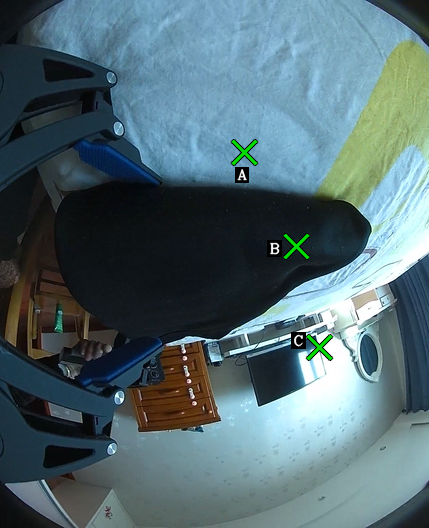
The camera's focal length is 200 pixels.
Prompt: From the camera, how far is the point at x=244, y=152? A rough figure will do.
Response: 0.1 m

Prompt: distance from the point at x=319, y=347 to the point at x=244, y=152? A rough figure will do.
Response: 2.3 m

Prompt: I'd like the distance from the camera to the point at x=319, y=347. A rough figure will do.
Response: 1.8 m

